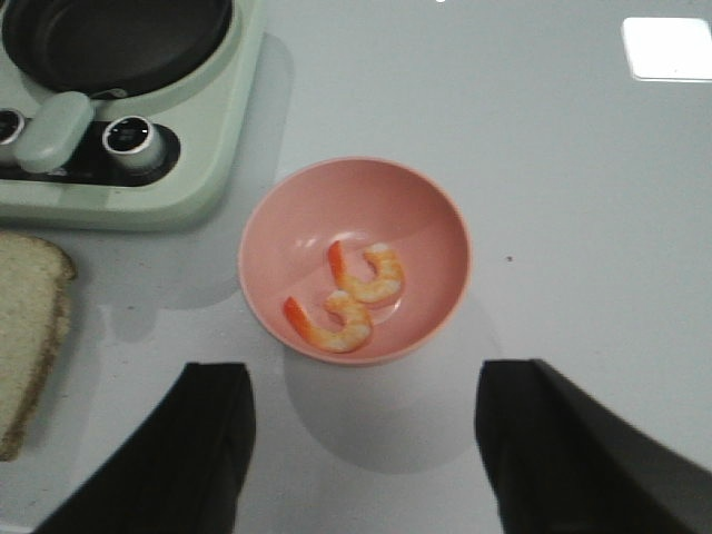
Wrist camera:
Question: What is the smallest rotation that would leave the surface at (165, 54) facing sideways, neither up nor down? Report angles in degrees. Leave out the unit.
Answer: 70

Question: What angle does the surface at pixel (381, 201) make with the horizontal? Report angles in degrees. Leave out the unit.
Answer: 59

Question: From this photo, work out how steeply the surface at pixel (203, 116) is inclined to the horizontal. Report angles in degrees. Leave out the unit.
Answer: 1

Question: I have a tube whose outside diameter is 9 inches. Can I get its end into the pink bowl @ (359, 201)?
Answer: no

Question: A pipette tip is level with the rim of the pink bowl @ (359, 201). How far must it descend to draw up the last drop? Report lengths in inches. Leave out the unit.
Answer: 2

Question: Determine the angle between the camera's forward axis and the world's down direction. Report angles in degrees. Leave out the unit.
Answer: 28

